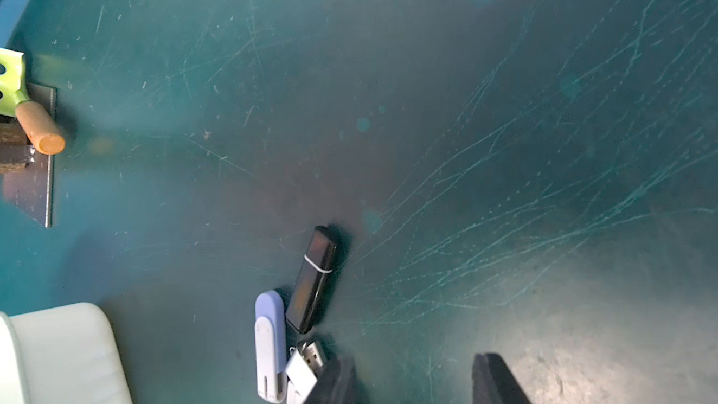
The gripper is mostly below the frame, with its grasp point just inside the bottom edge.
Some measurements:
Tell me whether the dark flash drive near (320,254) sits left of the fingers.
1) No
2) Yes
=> 2)
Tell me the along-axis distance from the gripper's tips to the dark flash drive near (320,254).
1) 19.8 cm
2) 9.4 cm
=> 2)
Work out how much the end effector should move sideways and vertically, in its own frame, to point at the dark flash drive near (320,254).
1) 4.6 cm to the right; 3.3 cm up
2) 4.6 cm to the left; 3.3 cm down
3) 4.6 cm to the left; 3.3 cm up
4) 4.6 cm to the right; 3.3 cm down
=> 2)
